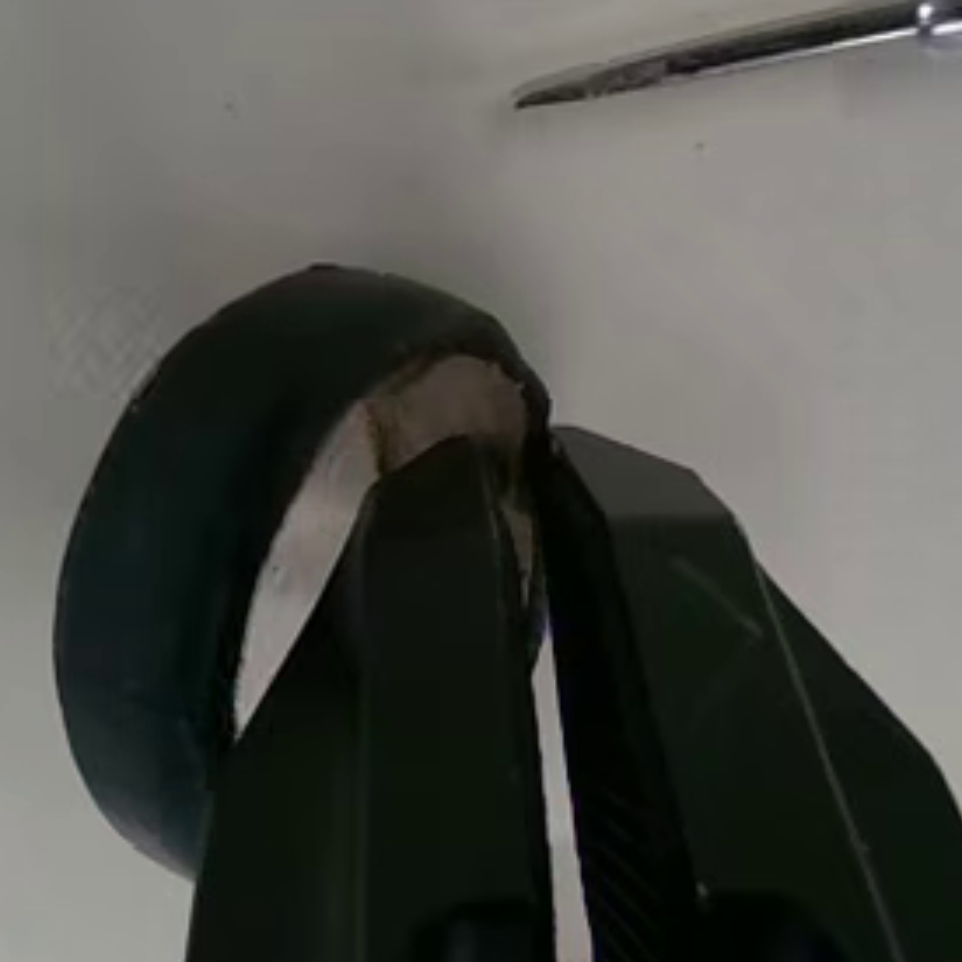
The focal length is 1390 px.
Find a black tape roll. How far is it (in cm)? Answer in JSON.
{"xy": [225, 428], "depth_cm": 8.2}
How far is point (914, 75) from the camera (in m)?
0.09
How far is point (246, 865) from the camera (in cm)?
6.2
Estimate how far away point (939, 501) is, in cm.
10.1
